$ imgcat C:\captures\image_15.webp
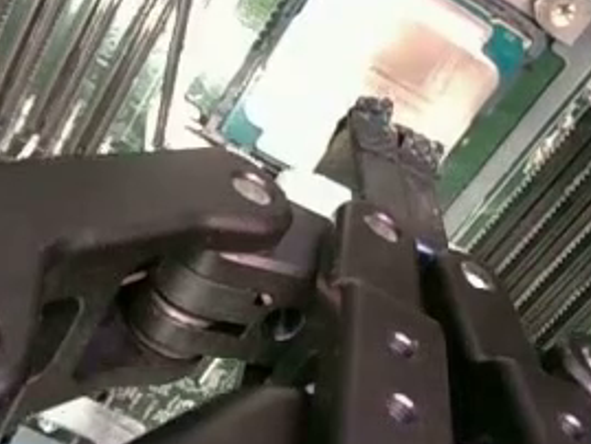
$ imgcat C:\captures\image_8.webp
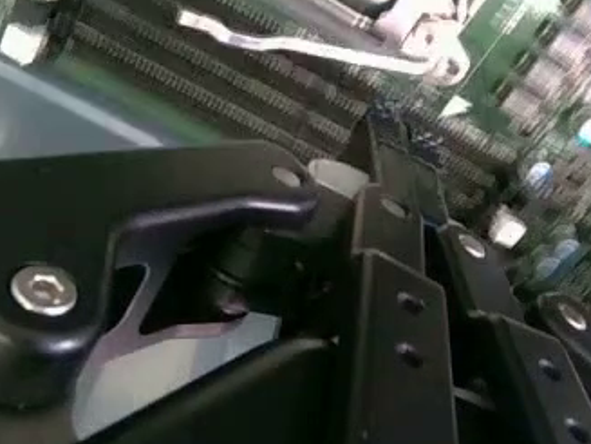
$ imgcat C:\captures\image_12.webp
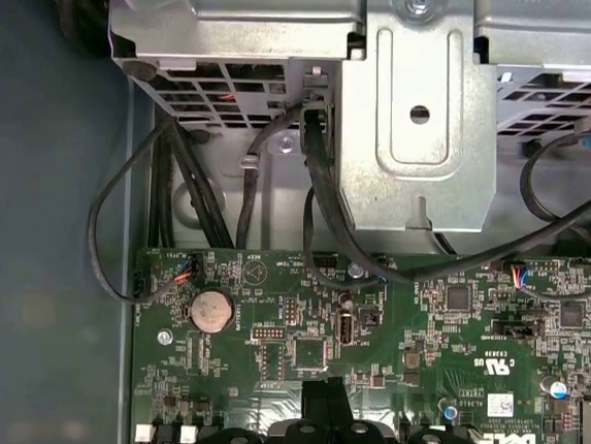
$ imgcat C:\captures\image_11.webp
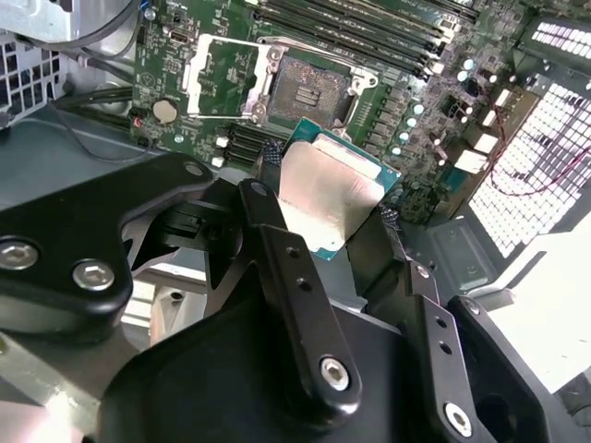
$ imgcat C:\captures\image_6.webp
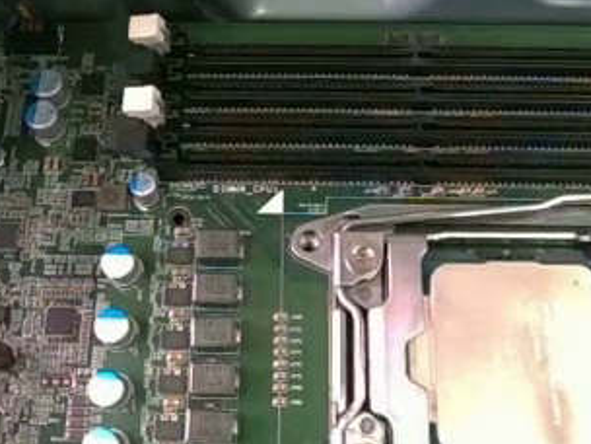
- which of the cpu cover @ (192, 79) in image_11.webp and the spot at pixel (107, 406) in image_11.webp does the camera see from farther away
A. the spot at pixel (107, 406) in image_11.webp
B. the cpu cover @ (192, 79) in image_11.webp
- B. the cpu cover @ (192, 79) in image_11.webp
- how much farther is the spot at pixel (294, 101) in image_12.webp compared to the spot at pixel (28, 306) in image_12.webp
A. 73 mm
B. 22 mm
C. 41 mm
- C. 41 mm
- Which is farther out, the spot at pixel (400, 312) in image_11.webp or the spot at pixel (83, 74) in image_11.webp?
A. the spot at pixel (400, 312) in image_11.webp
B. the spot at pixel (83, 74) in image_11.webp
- B. the spot at pixel (83, 74) in image_11.webp
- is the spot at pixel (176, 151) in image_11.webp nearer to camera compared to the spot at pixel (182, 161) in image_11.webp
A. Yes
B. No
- B. No
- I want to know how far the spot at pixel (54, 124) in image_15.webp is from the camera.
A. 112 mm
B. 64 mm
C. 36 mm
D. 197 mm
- D. 197 mm
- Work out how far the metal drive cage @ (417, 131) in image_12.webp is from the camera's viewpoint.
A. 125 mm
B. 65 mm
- A. 125 mm
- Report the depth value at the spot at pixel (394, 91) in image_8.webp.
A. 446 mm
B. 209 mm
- B. 209 mm
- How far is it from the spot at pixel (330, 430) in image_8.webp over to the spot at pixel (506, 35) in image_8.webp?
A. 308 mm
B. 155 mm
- B. 155 mm
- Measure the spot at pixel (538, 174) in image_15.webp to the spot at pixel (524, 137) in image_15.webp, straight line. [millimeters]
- 10 mm
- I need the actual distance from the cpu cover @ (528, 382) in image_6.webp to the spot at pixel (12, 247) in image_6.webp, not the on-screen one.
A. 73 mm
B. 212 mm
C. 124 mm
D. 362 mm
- C. 124 mm
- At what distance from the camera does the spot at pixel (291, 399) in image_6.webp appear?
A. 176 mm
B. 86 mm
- A. 176 mm
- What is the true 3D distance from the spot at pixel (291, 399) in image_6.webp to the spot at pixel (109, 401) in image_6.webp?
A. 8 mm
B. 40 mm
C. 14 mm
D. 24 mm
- B. 40 mm
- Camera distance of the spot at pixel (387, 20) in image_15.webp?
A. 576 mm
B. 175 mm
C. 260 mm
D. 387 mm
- B. 175 mm
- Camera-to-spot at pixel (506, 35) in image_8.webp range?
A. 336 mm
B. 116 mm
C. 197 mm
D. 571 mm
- C. 197 mm
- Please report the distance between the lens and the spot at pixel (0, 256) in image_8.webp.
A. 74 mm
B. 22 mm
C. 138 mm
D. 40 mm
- A. 74 mm
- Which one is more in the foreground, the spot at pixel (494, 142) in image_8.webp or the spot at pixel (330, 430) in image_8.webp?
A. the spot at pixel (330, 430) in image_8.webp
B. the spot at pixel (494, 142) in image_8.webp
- A. the spot at pixel (330, 430) in image_8.webp
